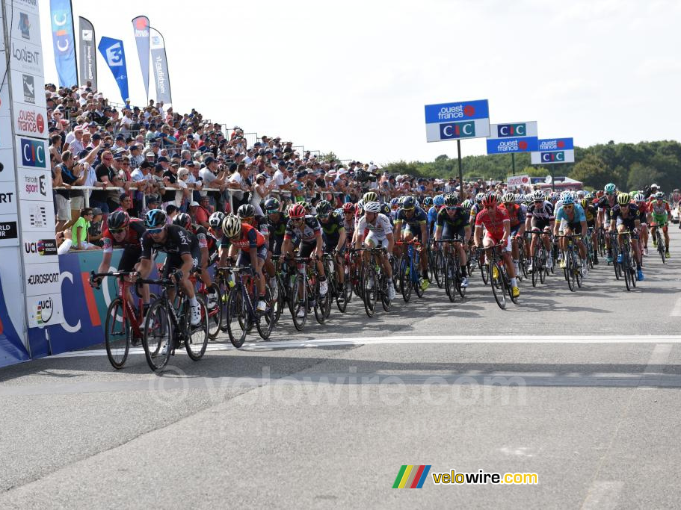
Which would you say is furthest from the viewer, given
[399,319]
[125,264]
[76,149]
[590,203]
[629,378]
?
[590,203]

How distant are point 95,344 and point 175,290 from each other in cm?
308

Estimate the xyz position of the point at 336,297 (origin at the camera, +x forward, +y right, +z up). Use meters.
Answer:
(14.74, -0.07, -0.76)

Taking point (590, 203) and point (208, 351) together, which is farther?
point (590, 203)

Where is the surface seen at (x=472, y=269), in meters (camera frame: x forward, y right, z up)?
(22.47, 3.58, -0.38)

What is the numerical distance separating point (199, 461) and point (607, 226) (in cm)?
2044

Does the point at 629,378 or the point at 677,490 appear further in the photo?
the point at 629,378

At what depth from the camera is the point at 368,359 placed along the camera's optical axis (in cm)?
945

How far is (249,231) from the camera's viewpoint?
38.5 ft

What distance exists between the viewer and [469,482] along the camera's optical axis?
4.94m

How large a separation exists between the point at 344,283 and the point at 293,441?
29.4 ft

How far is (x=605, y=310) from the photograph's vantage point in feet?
44.7

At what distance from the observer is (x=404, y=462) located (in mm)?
5332

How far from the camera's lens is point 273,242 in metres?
14.0

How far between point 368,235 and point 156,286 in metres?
4.55

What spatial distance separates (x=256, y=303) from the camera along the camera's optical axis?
11757 millimetres

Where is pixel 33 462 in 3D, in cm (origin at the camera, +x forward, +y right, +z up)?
(578, -213, -144)

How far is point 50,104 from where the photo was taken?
21387 millimetres

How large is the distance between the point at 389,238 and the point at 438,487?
407 inches

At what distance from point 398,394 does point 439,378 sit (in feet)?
2.61

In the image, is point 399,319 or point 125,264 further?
point 399,319

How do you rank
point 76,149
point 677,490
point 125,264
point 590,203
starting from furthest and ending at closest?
point 590,203 > point 76,149 > point 125,264 > point 677,490

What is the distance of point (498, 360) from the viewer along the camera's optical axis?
357 inches
